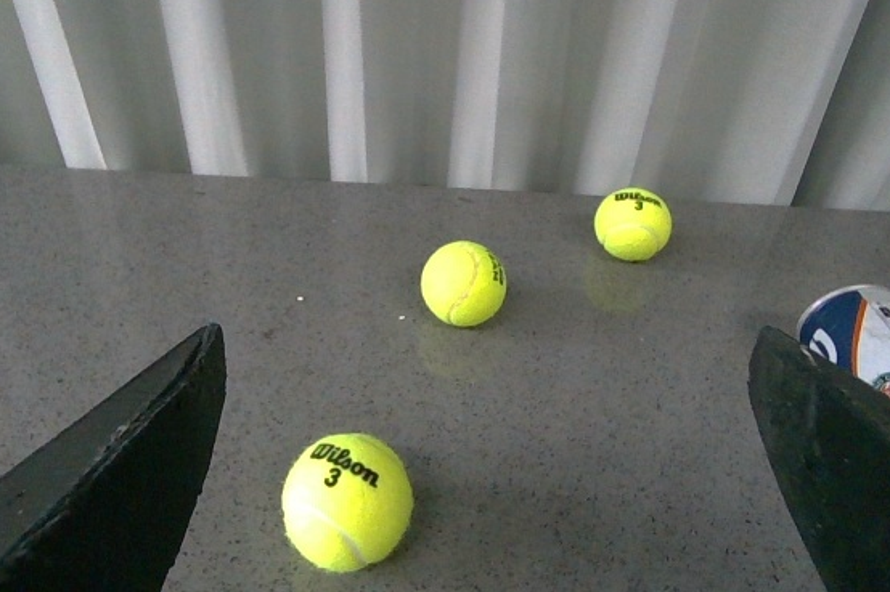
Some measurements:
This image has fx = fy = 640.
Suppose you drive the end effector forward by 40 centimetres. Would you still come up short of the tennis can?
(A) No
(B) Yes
A
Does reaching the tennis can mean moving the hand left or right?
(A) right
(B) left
A
